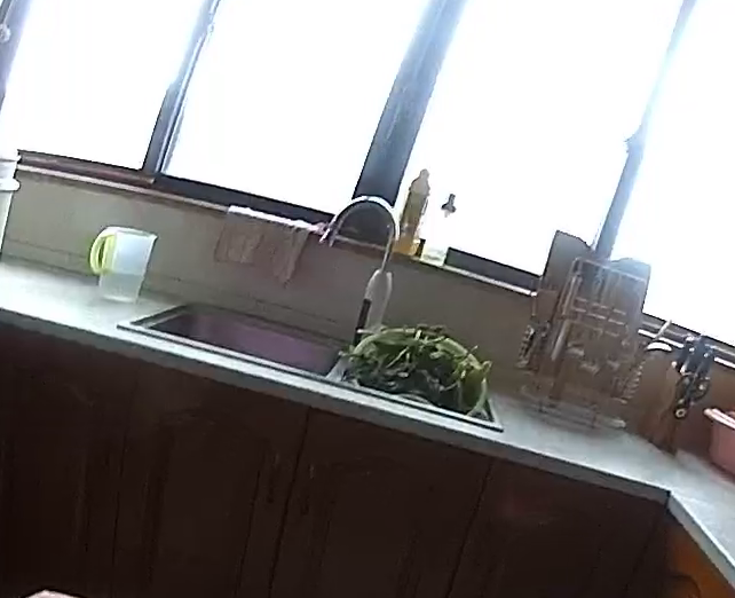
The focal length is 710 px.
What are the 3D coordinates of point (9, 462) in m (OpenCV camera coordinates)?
(-0.792, 0.292, 1.373)

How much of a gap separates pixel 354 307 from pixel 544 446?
0.67 m

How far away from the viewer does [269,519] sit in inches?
52.71

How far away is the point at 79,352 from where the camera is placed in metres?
1.34

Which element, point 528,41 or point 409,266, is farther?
point 528,41

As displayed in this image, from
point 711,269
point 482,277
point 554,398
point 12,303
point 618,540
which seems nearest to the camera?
point 618,540

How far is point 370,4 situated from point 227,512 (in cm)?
148.8

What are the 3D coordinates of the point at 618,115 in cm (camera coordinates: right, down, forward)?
(70.7, -57.6, 197.8)

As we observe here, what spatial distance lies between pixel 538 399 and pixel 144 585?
1.02 m

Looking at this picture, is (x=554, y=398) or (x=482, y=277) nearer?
(x=554, y=398)

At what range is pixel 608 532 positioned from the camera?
1.27 metres

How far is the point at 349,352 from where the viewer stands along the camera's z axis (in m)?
1.58

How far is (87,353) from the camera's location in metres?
1.34

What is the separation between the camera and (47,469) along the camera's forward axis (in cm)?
136.7

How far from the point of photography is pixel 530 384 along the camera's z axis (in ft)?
5.54

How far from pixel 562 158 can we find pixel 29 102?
5.631ft

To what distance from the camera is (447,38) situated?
6.532ft

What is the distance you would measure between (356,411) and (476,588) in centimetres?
43.3

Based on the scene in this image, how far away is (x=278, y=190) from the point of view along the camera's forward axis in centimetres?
207.2

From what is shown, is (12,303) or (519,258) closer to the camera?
(12,303)

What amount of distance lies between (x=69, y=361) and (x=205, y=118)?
1.00 m

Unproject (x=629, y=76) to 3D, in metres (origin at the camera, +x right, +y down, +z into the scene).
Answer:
(0.734, -0.706, 1.969)

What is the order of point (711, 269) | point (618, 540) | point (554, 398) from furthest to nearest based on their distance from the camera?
1. point (711, 269)
2. point (554, 398)
3. point (618, 540)
